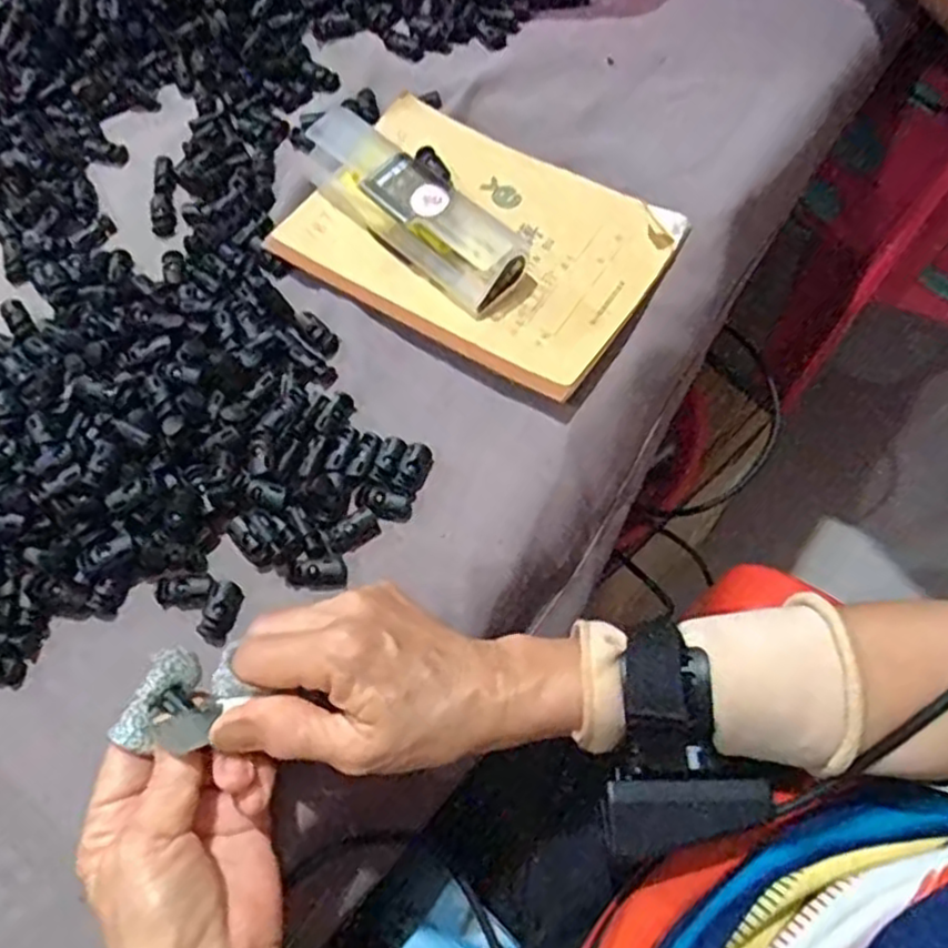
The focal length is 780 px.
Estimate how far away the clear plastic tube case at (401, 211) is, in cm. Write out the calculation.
Edges: (304, 122), (514, 283)
True size ≈ 15.3 cm
Apparent size = sqrt((514 - 304)^2 + (283 - 122)^2) = 265 px
Depth = focal length * true size / apparent size = 780 * 15.3 / 265 = 45.0 cm
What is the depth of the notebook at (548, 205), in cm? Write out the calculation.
Edges: (309, 194), (607, 350)
True size ≈ 19.7 cm
Apparent size = sqrt((607 - 309)^2 + (350 - 194)^2) = 336 px
Depth = focal length * true size / apparent size = 780 * 19.7 / 336 = 45.7 cm
